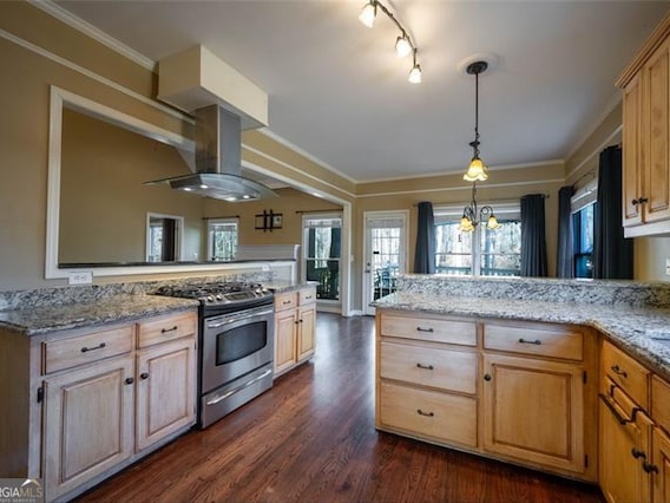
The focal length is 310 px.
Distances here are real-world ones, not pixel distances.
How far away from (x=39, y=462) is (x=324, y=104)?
3172 mm

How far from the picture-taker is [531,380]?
1680 mm

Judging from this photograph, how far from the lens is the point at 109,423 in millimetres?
1700

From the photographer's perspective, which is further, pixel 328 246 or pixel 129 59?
pixel 328 246

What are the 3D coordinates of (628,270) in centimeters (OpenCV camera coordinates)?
(245, 16, 247)

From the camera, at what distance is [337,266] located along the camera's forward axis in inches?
256

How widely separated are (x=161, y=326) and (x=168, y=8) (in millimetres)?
1957

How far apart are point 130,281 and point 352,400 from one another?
198cm

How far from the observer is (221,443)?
6.77ft

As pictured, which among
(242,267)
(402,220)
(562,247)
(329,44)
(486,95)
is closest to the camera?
(329,44)

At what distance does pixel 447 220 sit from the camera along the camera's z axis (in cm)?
558

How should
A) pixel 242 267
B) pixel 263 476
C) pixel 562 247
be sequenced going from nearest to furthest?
1. pixel 263 476
2. pixel 242 267
3. pixel 562 247

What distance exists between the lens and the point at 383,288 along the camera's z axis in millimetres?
6036

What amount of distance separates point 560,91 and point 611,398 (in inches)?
104

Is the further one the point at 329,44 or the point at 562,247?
the point at 562,247

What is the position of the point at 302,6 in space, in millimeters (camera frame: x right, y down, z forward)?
(-190, -1474, 1867)

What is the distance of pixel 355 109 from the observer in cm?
317

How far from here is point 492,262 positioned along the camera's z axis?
523cm

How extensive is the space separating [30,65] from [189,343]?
6.19 ft

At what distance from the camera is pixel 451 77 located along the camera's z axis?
254cm

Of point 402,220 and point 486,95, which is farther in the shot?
point 402,220

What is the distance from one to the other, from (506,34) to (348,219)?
414 centimetres

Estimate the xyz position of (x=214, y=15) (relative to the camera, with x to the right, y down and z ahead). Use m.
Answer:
(-0.76, -1.49, 1.98)
